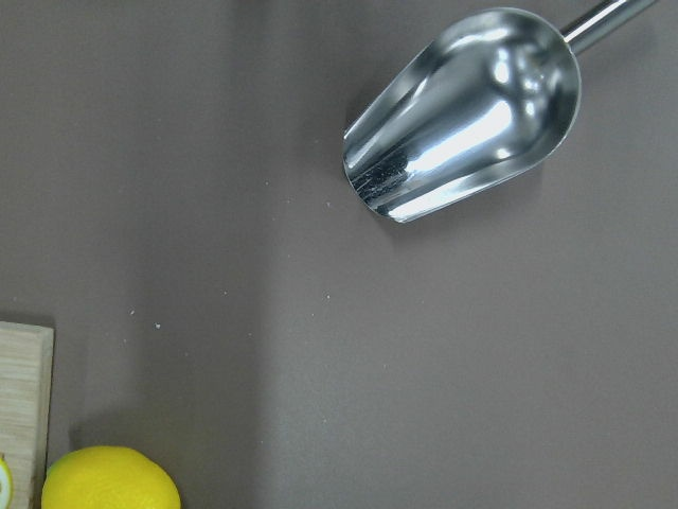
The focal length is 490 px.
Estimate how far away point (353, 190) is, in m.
0.336
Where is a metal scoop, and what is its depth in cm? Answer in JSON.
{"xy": [466, 118], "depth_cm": 30.6}
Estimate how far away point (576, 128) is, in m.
0.336
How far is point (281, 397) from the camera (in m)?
0.344
